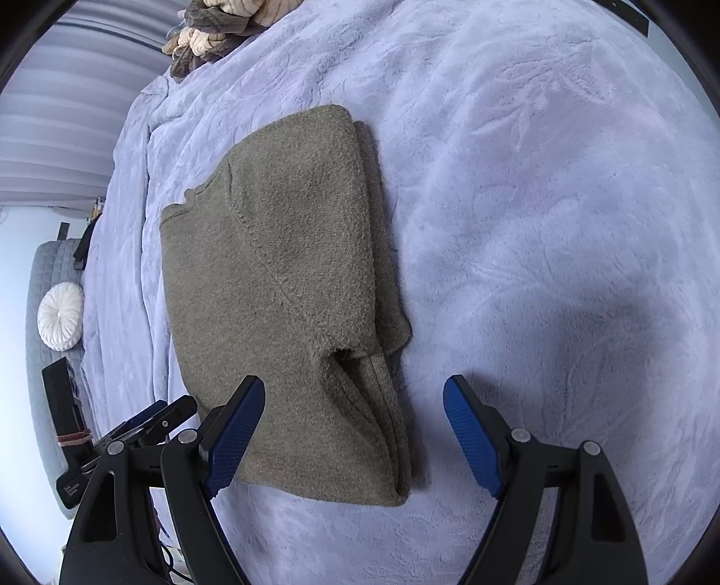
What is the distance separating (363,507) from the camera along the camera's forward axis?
14.7 centimetres

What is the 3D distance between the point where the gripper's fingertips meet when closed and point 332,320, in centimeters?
3.2

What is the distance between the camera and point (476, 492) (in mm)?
111

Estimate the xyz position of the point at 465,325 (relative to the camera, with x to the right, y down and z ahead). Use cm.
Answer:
(5.2, 0.8, 12.0)

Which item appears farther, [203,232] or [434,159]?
[203,232]

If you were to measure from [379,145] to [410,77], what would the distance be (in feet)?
0.181

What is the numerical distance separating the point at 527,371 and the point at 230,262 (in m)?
0.191

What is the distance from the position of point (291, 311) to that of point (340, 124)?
112 mm

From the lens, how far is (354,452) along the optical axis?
13.0cm

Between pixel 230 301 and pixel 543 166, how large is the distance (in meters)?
0.201

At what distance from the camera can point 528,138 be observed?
3.61 inches

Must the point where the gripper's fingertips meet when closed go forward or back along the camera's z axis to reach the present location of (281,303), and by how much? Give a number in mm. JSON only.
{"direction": "forward", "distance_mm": 27}

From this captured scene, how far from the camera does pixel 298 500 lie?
0.583ft

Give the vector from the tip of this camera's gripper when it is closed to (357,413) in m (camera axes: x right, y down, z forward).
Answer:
(0.001, 0.014, -0.003)

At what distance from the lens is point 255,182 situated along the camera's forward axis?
163 millimetres

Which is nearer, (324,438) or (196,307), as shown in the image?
(324,438)

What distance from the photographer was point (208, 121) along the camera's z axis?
0.772ft

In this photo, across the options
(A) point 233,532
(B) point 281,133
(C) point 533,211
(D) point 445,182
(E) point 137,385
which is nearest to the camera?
(C) point 533,211

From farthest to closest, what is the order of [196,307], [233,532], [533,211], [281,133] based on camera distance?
[233,532] → [196,307] → [281,133] → [533,211]

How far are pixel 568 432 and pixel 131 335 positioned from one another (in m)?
0.610

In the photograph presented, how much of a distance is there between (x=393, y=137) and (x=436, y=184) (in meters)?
0.044

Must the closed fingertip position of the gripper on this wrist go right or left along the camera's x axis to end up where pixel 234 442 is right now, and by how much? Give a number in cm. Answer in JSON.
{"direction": "left", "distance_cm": 4.1}

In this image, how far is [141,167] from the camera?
0.452 m

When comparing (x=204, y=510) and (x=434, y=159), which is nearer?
(x=204, y=510)

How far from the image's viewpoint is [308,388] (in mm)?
148

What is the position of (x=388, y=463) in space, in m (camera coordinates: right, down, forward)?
(0.018, 0.079, 0.124)

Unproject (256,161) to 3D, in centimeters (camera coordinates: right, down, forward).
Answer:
(-6.5, -9.9, 16.3)
